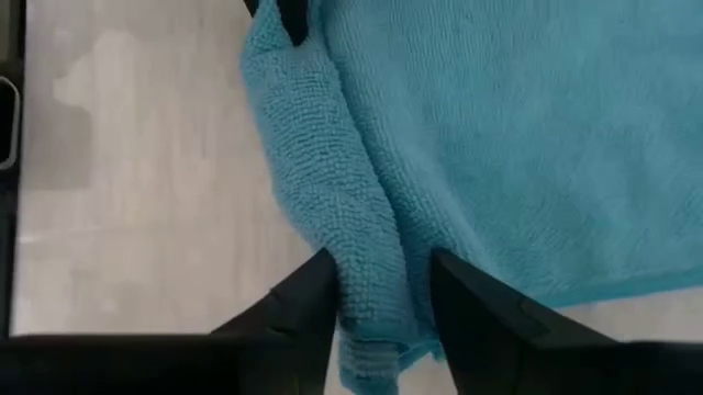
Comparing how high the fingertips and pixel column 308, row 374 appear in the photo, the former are higher.
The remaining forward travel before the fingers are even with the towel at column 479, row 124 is 4 centimeters.
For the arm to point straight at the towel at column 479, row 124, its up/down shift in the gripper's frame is 4 centimeters up.
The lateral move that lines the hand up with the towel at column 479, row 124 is 4 centimeters to the right.
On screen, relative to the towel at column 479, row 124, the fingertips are lower.
